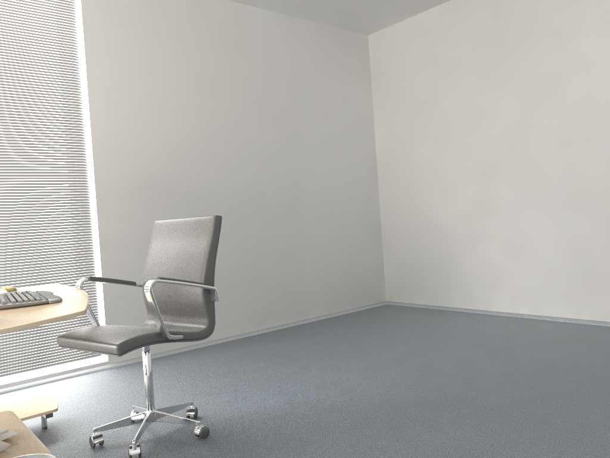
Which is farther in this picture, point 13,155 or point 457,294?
point 457,294

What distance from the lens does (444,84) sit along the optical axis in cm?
516

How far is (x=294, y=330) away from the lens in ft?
15.8

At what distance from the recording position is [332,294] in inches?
212

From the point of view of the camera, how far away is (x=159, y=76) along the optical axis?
426 centimetres

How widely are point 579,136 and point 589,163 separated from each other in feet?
0.76

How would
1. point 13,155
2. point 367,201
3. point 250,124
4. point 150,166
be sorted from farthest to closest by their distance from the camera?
point 367,201 > point 250,124 > point 150,166 > point 13,155

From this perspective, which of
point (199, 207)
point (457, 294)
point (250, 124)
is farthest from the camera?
point (457, 294)

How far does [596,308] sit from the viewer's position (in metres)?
4.21

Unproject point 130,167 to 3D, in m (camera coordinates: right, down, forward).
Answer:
(-1.35, -0.47, 4.08)

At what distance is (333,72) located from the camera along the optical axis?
5.50m

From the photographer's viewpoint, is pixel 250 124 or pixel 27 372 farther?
pixel 250 124

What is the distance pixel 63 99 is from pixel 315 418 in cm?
288

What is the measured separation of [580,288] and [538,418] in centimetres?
222

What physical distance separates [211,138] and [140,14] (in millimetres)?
1103

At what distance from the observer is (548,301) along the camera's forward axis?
4505mm

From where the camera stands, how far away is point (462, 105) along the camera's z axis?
5.02 metres

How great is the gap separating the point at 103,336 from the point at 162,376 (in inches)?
54.6

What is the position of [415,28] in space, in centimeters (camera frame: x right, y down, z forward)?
(112, -204, 538)

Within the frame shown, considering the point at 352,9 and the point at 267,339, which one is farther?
the point at 352,9

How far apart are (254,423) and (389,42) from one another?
14.4 ft

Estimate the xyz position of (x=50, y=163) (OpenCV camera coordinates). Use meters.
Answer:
(-1.82, -0.47, 3.78)

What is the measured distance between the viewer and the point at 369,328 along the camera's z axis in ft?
15.3
